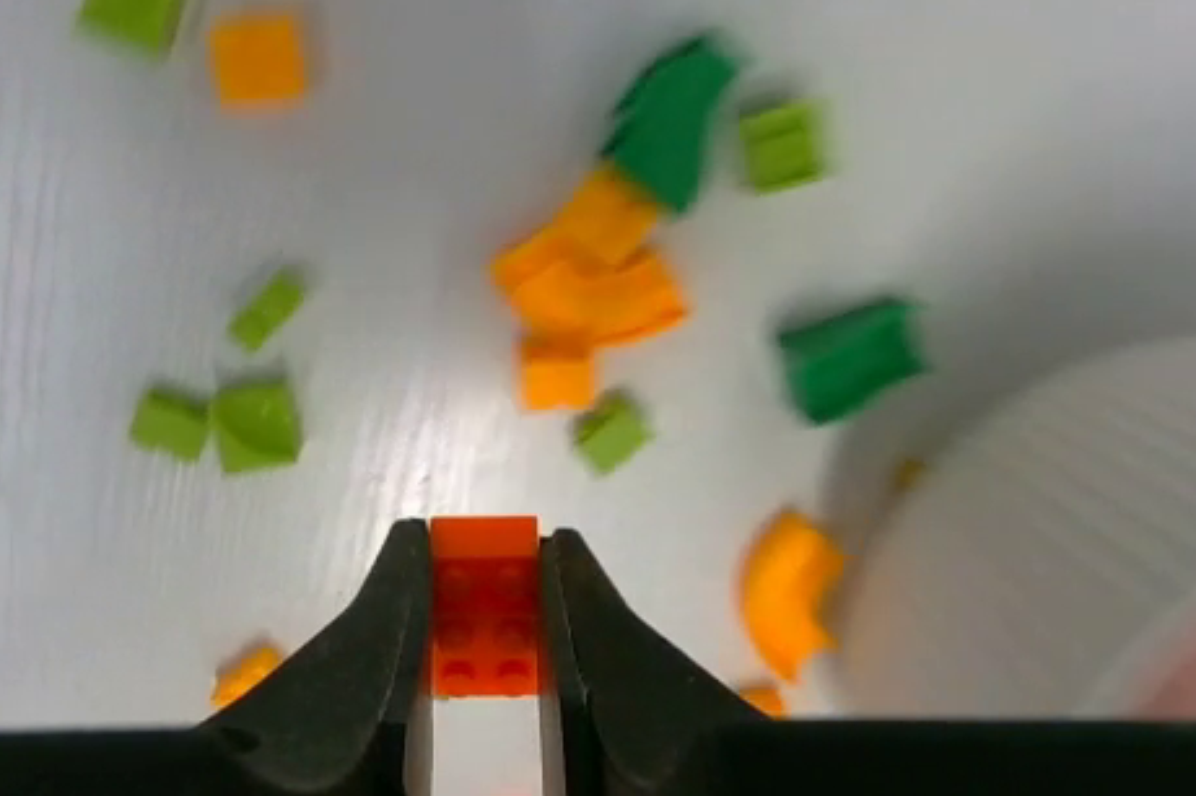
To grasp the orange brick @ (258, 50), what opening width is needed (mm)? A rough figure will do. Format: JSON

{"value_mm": 17}

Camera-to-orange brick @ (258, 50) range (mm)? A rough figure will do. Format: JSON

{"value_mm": 192}

